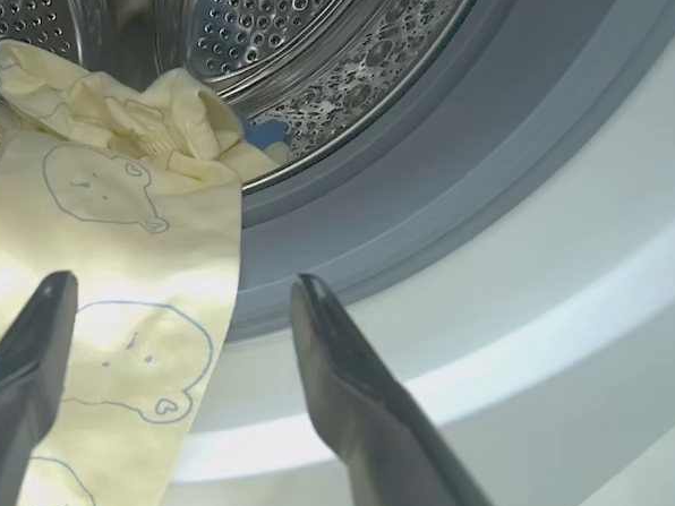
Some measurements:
[INFO] distance from camera to the point at (26,332): 0.080 m.
[INFO] distance from camera to the clothes at (104,302): 0.198 m.
[INFO] distance from camera to the point at (663,308): 0.253 m.
[INFO] distance from camera to the point at (159,491): 0.253 m.
[INFO] distance from camera to the point at (307,178): 0.260 m.
[INFO] distance from camera to the point at (396,445): 0.074 m.
[INFO] true distance the clothes at (104,302) to the point at (489,430): 0.192 m.
